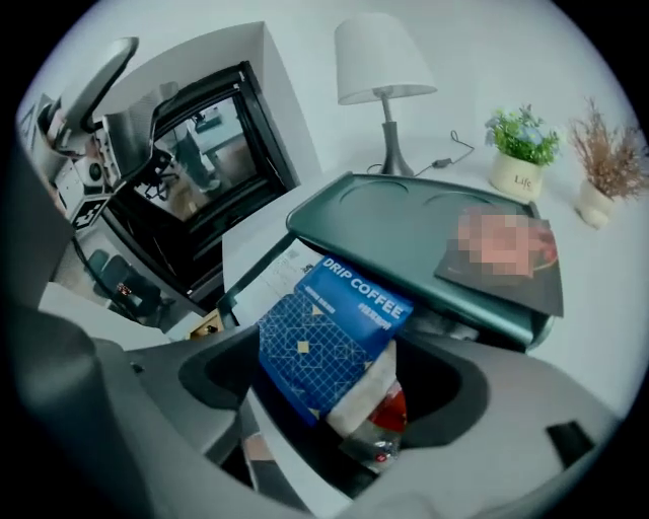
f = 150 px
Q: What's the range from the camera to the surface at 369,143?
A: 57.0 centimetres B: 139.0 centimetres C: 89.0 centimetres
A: A: 57.0 centimetres
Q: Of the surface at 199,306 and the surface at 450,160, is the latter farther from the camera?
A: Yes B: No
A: B: No
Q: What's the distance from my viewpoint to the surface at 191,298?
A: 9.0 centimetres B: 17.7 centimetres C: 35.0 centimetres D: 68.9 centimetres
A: D: 68.9 centimetres
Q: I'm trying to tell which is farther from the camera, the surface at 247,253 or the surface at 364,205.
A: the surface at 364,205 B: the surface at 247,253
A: B: the surface at 247,253
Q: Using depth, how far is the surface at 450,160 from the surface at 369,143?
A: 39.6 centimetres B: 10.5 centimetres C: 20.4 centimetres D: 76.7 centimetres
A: A: 39.6 centimetres
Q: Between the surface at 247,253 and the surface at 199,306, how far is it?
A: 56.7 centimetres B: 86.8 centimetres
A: B: 86.8 centimetres
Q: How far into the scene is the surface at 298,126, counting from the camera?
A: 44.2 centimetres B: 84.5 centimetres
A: A: 44.2 centimetres
